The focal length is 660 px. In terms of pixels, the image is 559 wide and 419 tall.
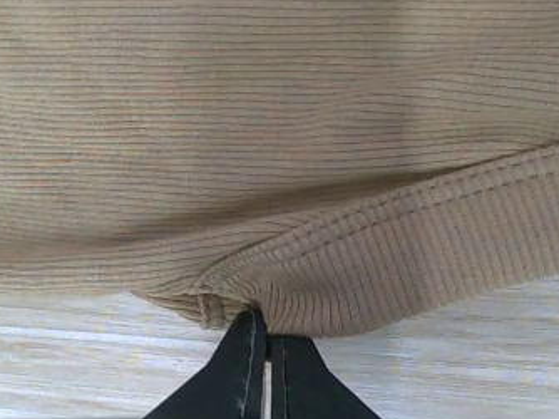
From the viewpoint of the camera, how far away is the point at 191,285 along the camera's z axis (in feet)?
0.480

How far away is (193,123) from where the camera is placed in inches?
5.38

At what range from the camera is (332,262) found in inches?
5.37

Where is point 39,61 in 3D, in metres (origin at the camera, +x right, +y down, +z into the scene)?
(-0.050, -0.031, 0.138)

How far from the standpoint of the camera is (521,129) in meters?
0.124

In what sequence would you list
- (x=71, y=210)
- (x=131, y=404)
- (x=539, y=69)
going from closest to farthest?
1. (x=539, y=69)
2. (x=71, y=210)
3. (x=131, y=404)

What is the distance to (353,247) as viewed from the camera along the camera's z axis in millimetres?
135

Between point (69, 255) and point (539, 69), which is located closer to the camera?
point (539, 69)

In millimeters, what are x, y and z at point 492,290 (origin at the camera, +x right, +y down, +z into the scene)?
(44, 17, 133)

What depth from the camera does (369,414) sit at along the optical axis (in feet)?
0.289

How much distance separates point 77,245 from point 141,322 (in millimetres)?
24

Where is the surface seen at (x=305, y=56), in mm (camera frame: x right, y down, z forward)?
(5, -29, 128)

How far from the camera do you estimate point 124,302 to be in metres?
0.158

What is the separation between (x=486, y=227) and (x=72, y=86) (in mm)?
89

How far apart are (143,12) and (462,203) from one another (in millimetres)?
73

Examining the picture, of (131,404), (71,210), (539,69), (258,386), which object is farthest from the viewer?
(131,404)

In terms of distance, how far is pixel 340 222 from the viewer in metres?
0.134

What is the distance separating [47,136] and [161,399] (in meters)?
0.072

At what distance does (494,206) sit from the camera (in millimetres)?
128

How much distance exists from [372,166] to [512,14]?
3.8 cm

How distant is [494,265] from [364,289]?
0.088 ft

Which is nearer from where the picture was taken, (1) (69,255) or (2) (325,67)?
(2) (325,67)
